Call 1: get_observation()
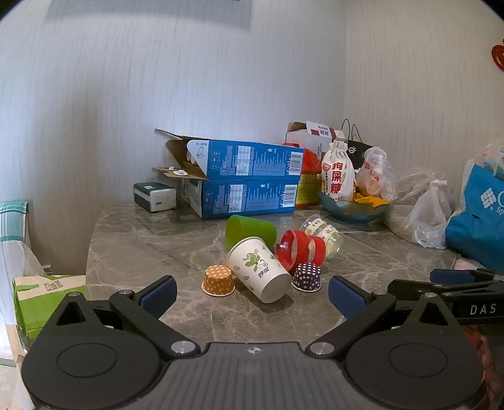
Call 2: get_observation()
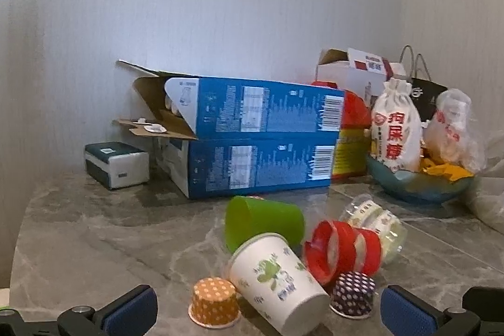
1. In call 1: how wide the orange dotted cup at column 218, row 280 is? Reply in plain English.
Roughly 4.2 cm.
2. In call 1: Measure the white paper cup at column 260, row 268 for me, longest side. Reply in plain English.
Around 9.9 cm long.
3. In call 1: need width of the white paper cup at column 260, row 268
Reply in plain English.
Best guess: 5.7 cm.
